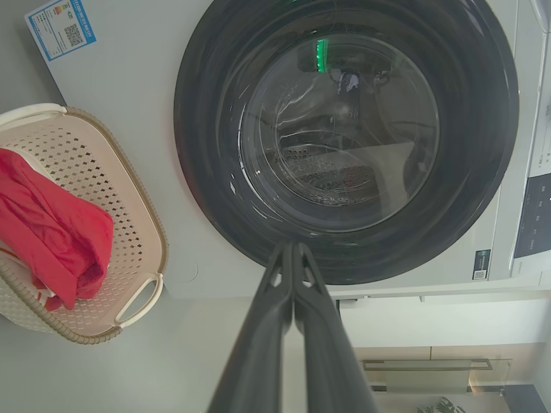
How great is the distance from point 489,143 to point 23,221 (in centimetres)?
60.6

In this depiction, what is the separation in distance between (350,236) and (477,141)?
0.230 m

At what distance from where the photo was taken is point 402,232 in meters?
0.444

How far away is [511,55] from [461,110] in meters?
0.078

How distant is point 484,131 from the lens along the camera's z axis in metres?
0.351

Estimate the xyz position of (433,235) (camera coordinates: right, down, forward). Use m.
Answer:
(0.251, 0.046, 0.424)

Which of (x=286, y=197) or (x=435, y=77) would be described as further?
(x=286, y=197)

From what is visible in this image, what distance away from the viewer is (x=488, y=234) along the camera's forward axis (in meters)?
0.450

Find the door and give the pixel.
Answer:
(344, 144)

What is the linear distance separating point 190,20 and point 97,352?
1.977 feet

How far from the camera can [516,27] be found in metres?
0.333

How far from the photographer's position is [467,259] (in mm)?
476

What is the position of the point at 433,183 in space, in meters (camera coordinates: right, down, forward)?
(0.241, -0.034, 0.410)

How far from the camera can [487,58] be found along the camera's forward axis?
1.042 feet

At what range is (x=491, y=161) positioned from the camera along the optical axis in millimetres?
359

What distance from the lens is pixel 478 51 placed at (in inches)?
12.52

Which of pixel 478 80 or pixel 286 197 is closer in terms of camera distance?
pixel 478 80
